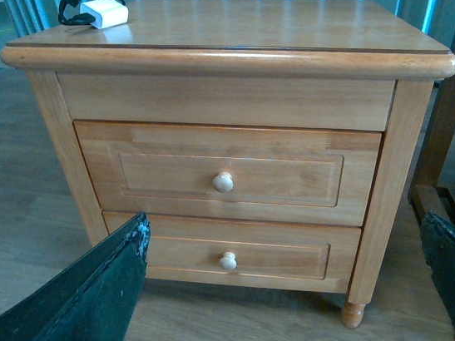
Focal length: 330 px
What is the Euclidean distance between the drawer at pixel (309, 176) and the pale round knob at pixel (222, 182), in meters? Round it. 0.11 m
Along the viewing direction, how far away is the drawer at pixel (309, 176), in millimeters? 407 mm
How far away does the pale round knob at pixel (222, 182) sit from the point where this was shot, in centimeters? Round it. 40 cm
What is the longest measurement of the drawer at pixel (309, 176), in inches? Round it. 14 in
